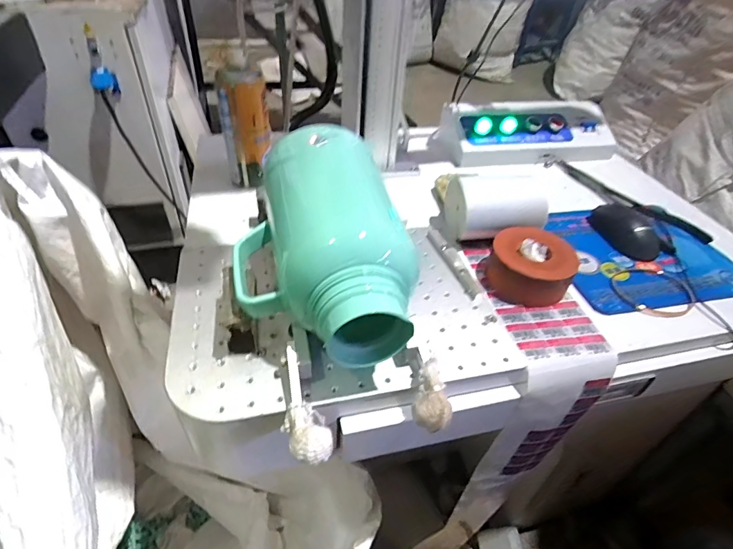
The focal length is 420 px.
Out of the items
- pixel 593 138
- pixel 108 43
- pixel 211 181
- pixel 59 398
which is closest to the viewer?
pixel 59 398

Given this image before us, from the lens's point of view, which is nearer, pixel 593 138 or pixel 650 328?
pixel 650 328

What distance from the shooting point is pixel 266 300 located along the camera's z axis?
370 mm

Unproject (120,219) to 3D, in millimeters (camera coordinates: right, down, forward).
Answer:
(-679, -152, 1198)

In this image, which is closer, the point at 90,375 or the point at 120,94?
the point at 90,375

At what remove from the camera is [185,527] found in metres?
0.866

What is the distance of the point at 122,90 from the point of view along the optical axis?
3.360ft

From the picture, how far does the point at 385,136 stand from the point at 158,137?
73.6 cm

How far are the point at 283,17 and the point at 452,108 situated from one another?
1.096 metres

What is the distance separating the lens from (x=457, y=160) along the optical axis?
0.736 m

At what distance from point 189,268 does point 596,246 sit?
1.784 ft

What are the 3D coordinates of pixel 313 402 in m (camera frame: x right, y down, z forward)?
(-0.046, 0.113, 0.378)

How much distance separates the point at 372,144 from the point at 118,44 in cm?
71.4

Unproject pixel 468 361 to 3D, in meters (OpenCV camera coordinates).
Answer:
(0.102, 0.086, 0.419)

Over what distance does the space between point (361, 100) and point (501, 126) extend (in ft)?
0.944

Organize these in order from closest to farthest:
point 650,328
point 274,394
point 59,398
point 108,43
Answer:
1. point 274,394
2. point 59,398
3. point 650,328
4. point 108,43

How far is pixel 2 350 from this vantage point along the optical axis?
0.484m

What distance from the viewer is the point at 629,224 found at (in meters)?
0.587

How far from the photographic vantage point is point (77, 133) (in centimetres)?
105.2

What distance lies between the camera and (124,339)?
65.1cm

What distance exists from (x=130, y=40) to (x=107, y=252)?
2.119 ft

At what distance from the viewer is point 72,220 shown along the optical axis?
61.8 centimetres

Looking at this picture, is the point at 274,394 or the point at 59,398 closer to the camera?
the point at 274,394
